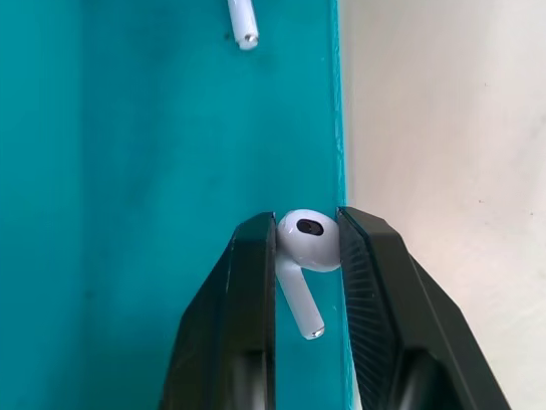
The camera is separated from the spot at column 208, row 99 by 0.12 meters.
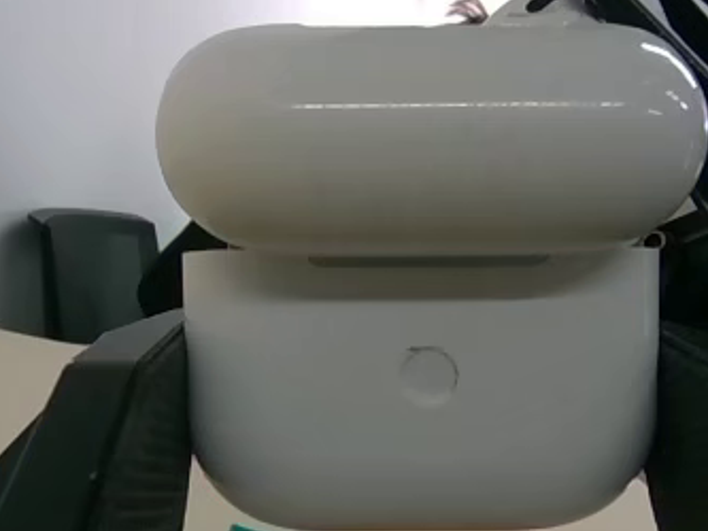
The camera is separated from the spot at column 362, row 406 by 0.09 meters.
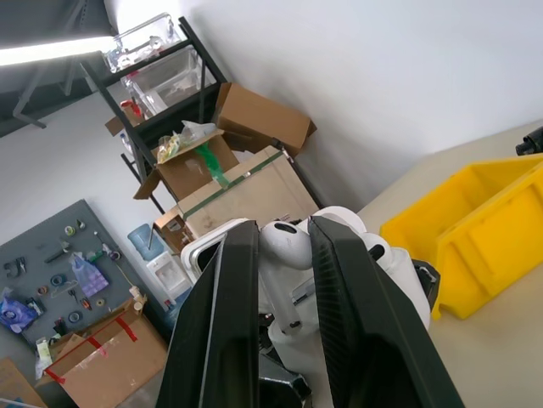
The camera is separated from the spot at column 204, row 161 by 0.98 meters.
